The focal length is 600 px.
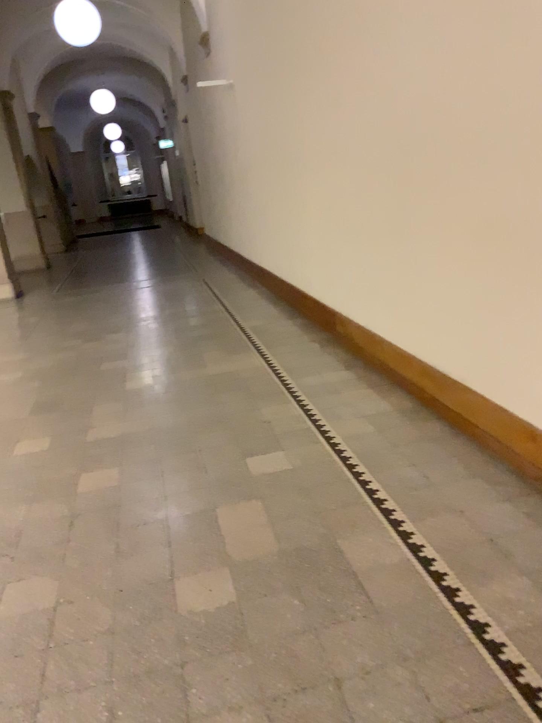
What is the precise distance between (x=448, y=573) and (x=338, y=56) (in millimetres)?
3161

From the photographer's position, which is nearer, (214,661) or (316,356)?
(214,661)

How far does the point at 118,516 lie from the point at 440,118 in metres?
2.25

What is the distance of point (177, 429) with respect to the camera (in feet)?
11.0

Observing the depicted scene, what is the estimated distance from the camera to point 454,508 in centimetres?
231

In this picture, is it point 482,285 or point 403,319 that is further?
point 403,319

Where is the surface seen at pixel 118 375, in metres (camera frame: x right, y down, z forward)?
(-1.11, 0.16, 4.39)

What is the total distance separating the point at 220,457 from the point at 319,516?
0.75 metres

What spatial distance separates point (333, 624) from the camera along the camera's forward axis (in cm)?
181

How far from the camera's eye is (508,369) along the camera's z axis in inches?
99.2

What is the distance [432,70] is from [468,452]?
1.74 meters

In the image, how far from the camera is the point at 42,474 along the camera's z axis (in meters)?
3.00

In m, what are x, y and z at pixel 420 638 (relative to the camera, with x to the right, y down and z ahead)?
(0.43, 0.81, 1.71)

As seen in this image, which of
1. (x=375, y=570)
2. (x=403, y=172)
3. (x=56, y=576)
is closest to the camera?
(x=375, y=570)

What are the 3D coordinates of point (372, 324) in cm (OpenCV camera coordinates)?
(69, -19, 401)

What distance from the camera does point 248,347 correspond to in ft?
15.5

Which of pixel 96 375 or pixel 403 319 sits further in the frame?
pixel 96 375

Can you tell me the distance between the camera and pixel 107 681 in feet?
5.53

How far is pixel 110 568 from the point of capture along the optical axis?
7.19ft

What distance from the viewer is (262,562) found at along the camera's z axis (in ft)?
6.98

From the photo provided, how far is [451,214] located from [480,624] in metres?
1.76

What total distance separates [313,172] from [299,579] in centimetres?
339

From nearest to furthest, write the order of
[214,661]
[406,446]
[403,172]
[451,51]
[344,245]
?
1. [214,661]
2. [451,51]
3. [406,446]
4. [403,172]
5. [344,245]
